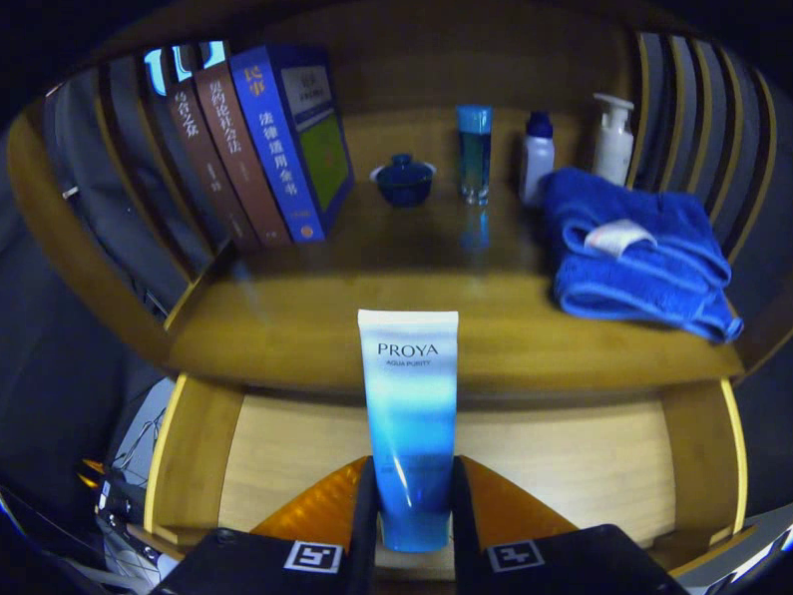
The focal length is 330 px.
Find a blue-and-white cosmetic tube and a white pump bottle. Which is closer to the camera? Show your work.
Blue-and-white cosmetic tube: at (409, 409), depth ≈ 13.1 cm
White pump bottle: at (613, 140), depth ≈ 24.3 cm
Compare the depths: 13.1 < 24.3
Closer: blue-and-white cosmetic tube
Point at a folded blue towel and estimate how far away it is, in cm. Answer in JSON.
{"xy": [633, 250], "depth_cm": 18.9}
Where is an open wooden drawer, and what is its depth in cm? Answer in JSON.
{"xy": [569, 449], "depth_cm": 27.1}
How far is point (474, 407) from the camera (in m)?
0.312
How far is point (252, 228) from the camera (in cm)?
31.7
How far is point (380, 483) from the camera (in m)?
0.126
